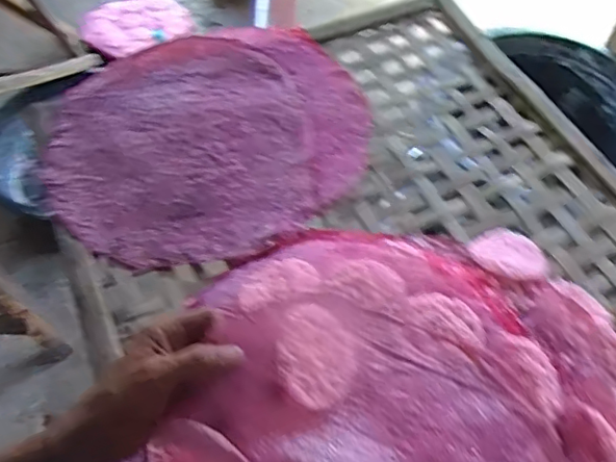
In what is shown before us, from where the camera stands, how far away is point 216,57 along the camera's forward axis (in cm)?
81.3

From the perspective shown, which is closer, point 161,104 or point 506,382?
point 506,382

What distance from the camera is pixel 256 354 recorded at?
444 mm

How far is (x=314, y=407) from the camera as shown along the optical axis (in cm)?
46.2

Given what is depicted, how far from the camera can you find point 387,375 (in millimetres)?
503

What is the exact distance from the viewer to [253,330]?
1.473 ft

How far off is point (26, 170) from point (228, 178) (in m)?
1.479

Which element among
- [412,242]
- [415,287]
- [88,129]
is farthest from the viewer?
[88,129]

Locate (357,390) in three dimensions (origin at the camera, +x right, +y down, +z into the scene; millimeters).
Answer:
(40, 129, 487)

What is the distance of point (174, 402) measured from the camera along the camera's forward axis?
0.428m

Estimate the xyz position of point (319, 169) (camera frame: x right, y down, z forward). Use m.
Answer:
(0.015, -0.074, 0.722)

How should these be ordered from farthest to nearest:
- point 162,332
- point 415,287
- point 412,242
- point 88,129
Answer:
point 88,129 > point 412,242 > point 415,287 > point 162,332

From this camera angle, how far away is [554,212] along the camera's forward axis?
663 millimetres

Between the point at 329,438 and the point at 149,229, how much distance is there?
0.337m

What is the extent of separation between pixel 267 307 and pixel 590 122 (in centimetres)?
165.4

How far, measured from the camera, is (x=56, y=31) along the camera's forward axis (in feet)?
6.690

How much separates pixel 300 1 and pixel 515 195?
2135 mm

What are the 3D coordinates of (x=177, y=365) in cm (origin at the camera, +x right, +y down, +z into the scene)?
(-8.8, 9.1, 41.3)

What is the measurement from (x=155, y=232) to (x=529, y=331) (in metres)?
0.407

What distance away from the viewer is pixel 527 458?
1.580 feet

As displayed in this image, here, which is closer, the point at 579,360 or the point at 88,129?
the point at 579,360

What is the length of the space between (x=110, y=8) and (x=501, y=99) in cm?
196.8

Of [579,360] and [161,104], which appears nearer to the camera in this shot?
[579,360]
